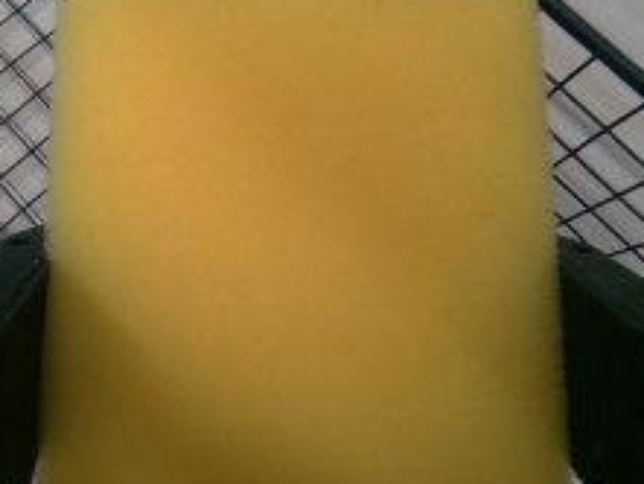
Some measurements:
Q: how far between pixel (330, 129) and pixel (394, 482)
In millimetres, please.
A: 43 mm
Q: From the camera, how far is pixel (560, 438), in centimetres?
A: 8.5 cm
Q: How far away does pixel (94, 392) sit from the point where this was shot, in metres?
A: 0.075 m
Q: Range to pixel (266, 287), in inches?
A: 3.1 in
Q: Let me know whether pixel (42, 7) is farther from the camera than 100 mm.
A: yep
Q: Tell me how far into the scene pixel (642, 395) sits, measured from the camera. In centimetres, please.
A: 7.3 cm
